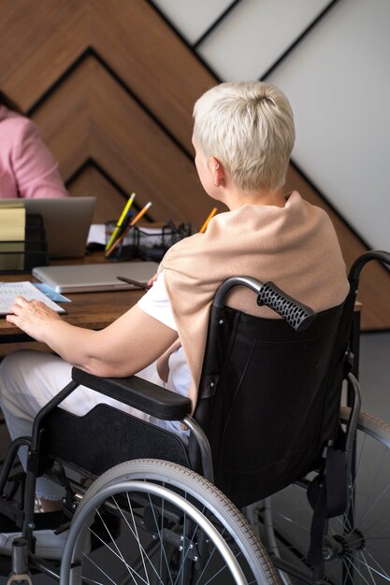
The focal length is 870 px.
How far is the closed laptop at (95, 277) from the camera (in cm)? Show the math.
Edges: (34, 278), (155, 272)
Actual size across the line of sight ≈ 30.9 cm
Size in the image = √((155 - 34)² + (278 - 272)²) = 121 px
Depth = focal length × actual size / size in the image = 870 × 30.9 / 121 = 222.2 cm
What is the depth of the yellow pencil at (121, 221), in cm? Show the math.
Edges: (134, 192), (107, 251)
Actual size across the line of sight ≈ 18.7 cm
Size in the image = √((134 - 107)² + (251 - 192)²) = 65 px
Depth = focal length × actual size / size in the image = 870 × 18.7 / 65 = 250.3 cm
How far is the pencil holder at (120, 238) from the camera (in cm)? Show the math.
Edges: (134, 221), (105, 257)
Actual size across the line of sight ≈ 13.3 cm
Size in the image = √((134 - 105)² + (257 - 221)²) = 46 px
Depth = focal length × actual size / size in the image = 870 × 13.3 / 46 = 251.5 cm
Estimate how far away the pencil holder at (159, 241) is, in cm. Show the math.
Edges: (134, 244), (192, 233)
Actual size across the line of sight ≈ 17.5 cm
Size in the image = √((192 - 134)² + (244 - 233)²) = 59 px
Depth = focal length × actual size / size in the image = 870 × 17.5 / 59 = 258.1 cm
